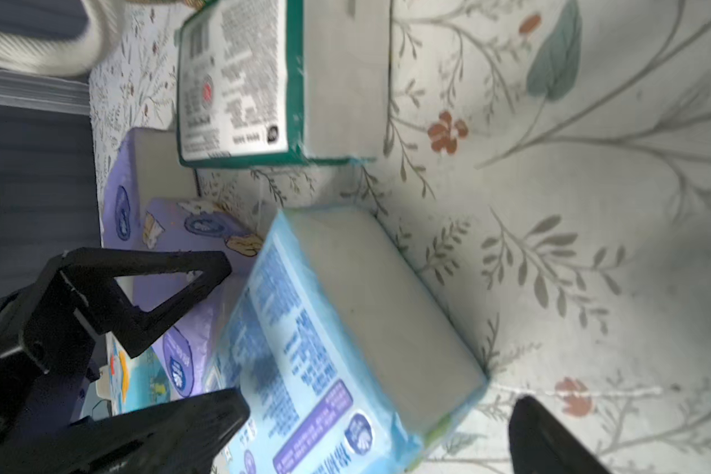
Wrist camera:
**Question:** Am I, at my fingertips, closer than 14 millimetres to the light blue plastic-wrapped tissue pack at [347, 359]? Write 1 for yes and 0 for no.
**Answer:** 0

